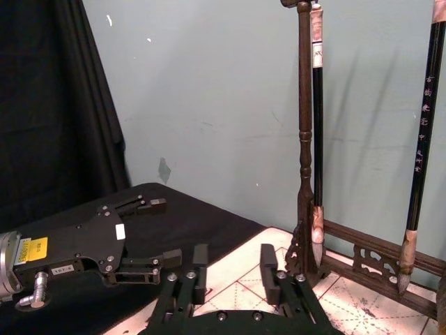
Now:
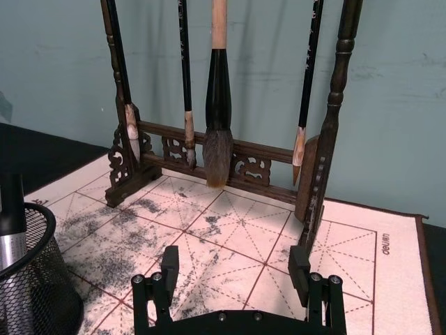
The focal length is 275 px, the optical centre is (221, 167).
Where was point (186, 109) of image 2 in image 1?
[409, 228]
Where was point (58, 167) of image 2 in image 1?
[214, 244]
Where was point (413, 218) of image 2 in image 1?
out of view
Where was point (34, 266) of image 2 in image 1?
out of view
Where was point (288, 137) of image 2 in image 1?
out of view
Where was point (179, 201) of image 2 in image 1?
[367, 322]
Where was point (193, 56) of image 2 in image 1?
[384, 142]
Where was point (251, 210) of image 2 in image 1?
out of view
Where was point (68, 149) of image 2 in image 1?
[220, 221]
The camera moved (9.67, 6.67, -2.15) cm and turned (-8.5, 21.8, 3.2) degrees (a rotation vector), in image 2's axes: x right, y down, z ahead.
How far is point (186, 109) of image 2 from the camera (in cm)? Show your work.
Same point in image 1: (409, 228)
Lens distortion: small
Without the rotation = (409, 228) rotated by (8.5, -21.8, -3.2) degrees = (282, 174)
Parallax in x = 282 - 186 = 96 px
Pixels from centre = 282 - 221 = 61 px
Depth = (focal length · move right - pixels from centre · move ahead) / parallax = (275 · 9.67 - 61 · (-2.15)) / 96 = (2659.25 - (-131.15)) / 96 = 2790.4 / 96 = 29.1 cm
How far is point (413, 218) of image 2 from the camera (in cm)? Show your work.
Same point in image 1: out of view, so can't triangulate
Depth by eye ≈ 32.4 cm
